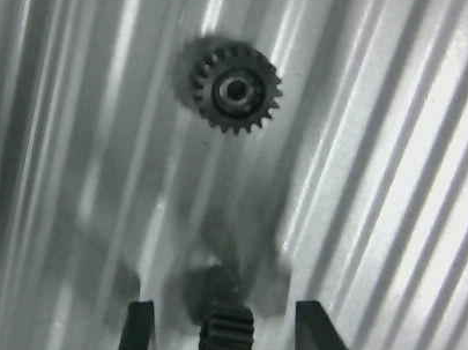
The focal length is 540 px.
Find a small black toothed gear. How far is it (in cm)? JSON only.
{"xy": [227, 330], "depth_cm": 14.8}
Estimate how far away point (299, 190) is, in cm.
15.0
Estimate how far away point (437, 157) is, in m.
0.15
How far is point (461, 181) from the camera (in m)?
0.15
